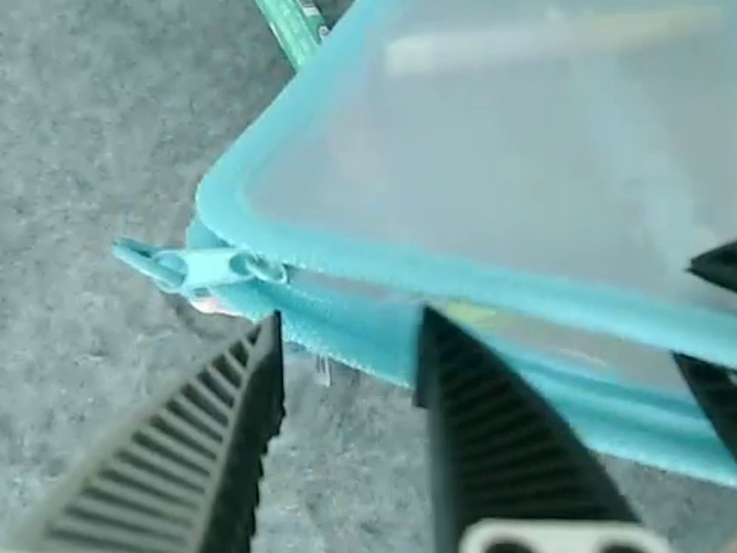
depth at the point at x=439, y=389	10.7 cm
depth separation the point at x=526, y=293 to the point at x=213, y=61	14.3 cm
the point at x=556, y=127 observed depth	19.9 cm
the point at x=142, y=314 distance to camera	26.1 cm
